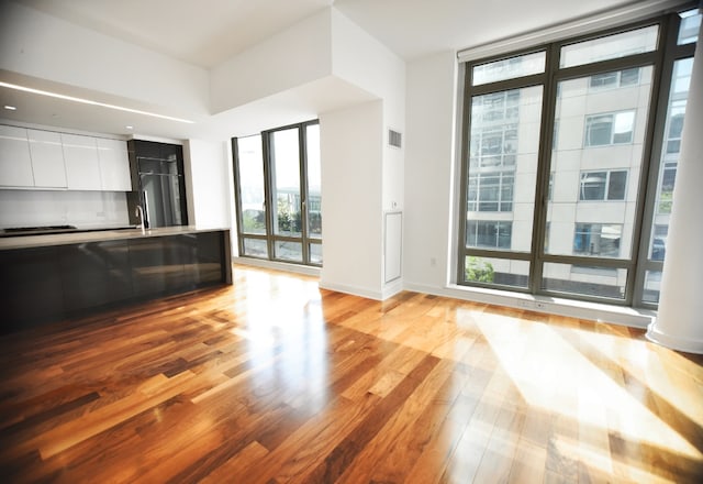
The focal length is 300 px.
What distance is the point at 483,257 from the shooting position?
12.9 feet

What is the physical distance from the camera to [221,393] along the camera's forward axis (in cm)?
198

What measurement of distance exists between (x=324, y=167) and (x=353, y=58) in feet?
4.79

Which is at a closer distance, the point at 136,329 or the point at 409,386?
the point at 409,386

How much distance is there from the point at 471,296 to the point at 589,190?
5.70 ft

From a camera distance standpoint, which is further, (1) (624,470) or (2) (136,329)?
(2) (136,329)

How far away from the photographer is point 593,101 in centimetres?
314

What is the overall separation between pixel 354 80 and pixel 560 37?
222 cm

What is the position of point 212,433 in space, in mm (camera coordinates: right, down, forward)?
(-768, 1059, 1632)

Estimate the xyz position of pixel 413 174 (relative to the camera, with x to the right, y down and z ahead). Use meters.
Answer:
(0.86, -0.94, 4.10)

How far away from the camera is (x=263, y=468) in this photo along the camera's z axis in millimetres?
1416

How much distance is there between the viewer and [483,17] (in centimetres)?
295

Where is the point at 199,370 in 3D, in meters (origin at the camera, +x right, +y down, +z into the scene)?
(-1.16, 0.98, 2.26)

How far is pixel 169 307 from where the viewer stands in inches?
145

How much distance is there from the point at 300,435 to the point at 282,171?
15.7 feet

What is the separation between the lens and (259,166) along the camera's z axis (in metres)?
5.98

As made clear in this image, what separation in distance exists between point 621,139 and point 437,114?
6.32ft

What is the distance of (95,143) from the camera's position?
5.00 metres

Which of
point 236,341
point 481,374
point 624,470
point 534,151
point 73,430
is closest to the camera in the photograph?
point 624,470

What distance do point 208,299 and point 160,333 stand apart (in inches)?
42.3

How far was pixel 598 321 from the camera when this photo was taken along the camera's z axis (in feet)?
10.1

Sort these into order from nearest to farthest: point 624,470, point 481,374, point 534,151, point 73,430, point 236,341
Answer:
point 624,470, point 73,430, point 481,374, point 236,341, point 534,151

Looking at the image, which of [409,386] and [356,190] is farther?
[356,190]
